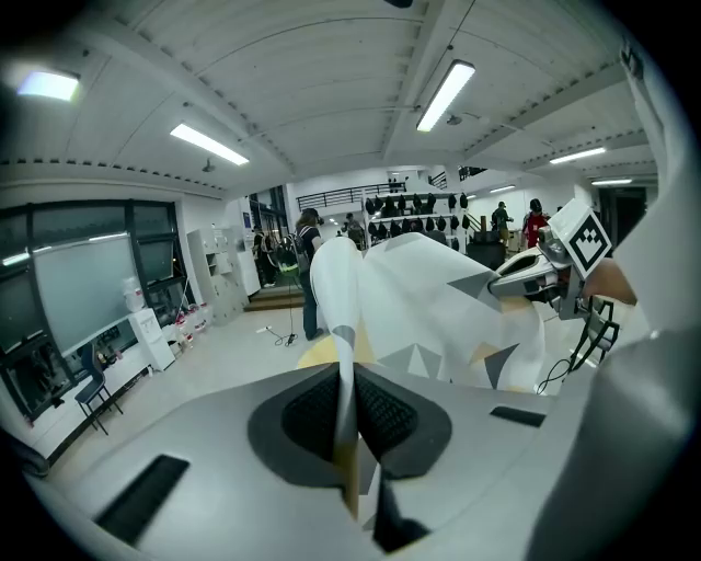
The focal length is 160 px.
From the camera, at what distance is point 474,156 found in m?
2.549

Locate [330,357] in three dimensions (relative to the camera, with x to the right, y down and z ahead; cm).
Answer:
(-8.0, 33.4, 67.4)

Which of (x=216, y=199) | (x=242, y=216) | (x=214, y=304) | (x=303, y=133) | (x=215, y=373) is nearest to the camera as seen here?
(x=215, y=373)

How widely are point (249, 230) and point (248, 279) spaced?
1.746m

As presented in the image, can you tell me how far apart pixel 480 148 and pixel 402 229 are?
2.547 m

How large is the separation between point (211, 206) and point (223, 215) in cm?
41.9

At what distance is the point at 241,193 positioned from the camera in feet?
10.647

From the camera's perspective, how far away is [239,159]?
1.696m

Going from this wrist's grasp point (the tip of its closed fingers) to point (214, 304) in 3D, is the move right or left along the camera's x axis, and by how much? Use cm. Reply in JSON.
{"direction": "left", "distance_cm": 253.3}

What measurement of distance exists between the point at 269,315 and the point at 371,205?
273.8 cm

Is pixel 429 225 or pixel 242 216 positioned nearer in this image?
pixel 429 225

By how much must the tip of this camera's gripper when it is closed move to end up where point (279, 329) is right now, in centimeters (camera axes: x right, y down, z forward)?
(-106.8, 69.8, 227.7)

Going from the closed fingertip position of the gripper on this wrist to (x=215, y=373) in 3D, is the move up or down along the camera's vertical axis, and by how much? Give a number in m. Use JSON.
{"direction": "down", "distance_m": 1.036}

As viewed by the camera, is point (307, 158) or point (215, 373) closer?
point (215, 373)

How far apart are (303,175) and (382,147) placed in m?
1.739

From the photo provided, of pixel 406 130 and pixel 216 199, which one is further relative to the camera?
pixel 216 199

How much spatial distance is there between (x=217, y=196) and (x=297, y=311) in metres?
3.282

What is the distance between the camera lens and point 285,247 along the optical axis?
1582 mm

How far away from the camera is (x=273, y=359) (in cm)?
171.7

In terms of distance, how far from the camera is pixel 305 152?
2562 millimetres

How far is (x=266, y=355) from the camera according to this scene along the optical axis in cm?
180.4

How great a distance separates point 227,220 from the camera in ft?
11.404

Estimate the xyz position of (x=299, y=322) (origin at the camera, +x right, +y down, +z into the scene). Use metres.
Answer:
(-0.785, 0.675, 2.540)

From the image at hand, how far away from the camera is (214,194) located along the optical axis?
2.883 meters

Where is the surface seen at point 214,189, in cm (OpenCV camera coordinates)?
(-304.9, -208.1, 284.8)

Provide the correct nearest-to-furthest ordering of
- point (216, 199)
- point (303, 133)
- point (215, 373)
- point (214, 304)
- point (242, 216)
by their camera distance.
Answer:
1. point (215, 373)
2. point (303, 133)
3. point (214, 304)
4. point (216, 199)
5. point (242, 216)

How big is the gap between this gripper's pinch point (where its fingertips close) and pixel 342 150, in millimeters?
3681
